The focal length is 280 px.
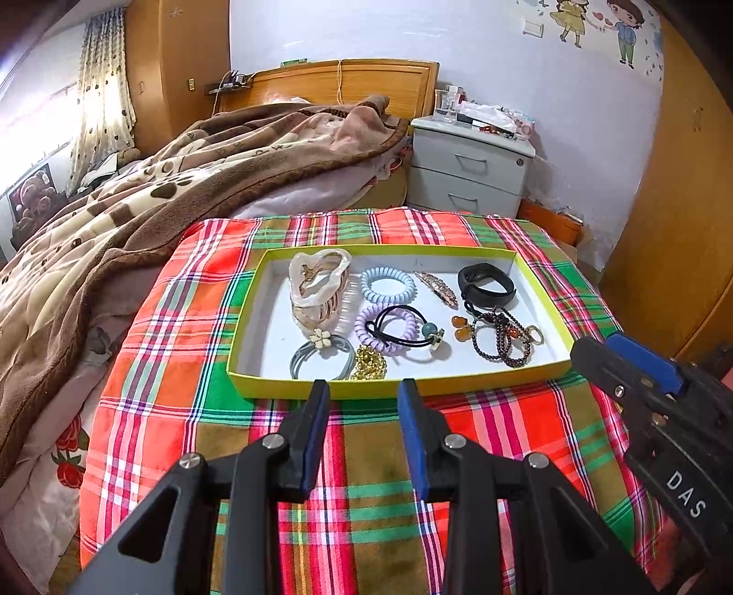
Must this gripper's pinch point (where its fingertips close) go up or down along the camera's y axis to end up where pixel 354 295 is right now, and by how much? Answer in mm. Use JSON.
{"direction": "up", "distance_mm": 53}

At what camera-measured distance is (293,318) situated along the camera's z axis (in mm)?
232

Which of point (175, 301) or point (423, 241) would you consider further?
point (423, 241)

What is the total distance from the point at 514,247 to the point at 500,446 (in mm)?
282

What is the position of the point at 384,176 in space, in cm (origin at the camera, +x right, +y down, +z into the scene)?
(7.0, -43.5, 80.9)

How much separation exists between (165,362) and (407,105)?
1307 mm

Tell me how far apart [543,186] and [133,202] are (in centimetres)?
146.8

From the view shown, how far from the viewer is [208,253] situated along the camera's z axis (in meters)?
0.319

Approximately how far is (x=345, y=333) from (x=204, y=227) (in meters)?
0.286

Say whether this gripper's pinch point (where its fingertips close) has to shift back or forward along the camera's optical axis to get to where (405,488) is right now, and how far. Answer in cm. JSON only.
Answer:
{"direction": "forward", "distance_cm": 2.6}

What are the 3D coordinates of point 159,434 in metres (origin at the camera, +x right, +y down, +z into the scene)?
(-0.159, 0.094, 0.163)

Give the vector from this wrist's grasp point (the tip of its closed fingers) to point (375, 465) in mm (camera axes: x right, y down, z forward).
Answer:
(9, 64, 36)

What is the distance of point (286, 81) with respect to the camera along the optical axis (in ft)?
3.749

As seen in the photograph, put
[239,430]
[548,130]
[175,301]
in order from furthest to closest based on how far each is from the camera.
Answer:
[548,130]
[175,301]
[239,430]

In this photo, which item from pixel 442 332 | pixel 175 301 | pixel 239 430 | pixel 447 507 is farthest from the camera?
pixel 175 301

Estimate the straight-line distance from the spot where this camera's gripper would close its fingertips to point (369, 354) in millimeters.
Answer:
91

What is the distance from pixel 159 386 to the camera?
19.5 centimetres

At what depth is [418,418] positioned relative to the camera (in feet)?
0.300

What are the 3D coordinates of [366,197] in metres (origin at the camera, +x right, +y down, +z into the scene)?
(0.011, -0.335, 0.756)

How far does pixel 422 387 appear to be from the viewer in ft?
0.615

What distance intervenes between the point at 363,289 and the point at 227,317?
0.135 m

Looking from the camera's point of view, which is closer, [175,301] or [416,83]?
[175,301]

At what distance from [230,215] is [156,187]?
39.8 cm

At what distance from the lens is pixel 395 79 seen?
0.934m

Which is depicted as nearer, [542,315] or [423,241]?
[542,315]

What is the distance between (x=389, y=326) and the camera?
9.72 inches

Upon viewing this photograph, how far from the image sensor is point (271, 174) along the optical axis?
20.55 inches
